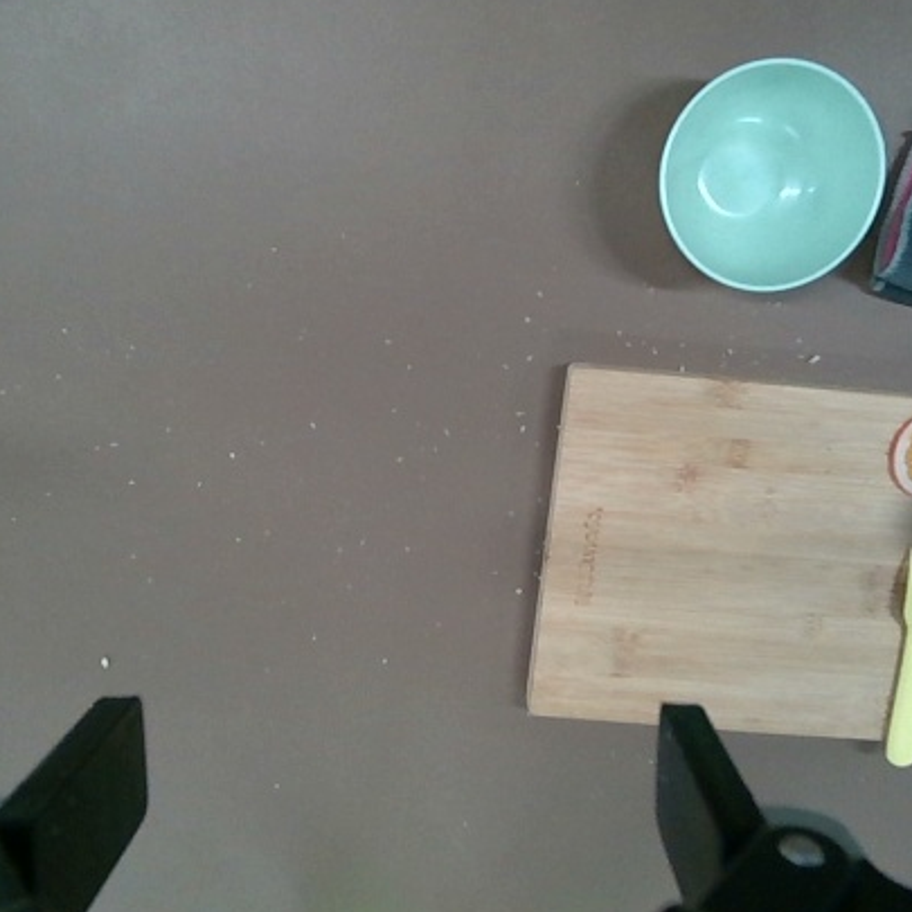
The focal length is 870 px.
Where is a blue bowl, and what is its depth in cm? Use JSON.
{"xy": [773, 156], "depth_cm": 49.0}
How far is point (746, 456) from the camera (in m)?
0.534
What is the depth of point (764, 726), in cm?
58.1
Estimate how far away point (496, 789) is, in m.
0.608
